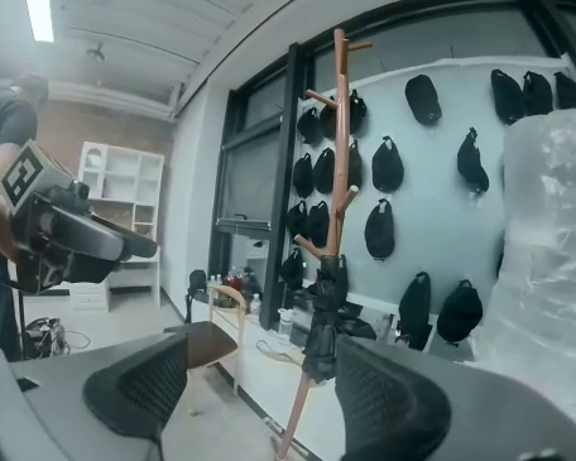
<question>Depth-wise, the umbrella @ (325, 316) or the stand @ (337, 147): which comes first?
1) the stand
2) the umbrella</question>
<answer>2) the umbrella</answer>
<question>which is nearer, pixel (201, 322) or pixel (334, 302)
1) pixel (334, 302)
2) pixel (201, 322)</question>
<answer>1) pixel (334, 302)</answer>
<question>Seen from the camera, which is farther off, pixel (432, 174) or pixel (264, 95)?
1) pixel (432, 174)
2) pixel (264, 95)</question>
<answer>2) pixel (264, 95)</answer>
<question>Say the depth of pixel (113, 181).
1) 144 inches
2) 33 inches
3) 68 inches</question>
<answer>3) 68 inches</answer>
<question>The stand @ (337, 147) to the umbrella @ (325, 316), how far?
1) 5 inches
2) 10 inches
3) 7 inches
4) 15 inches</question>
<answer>4) 15 inches</answer>
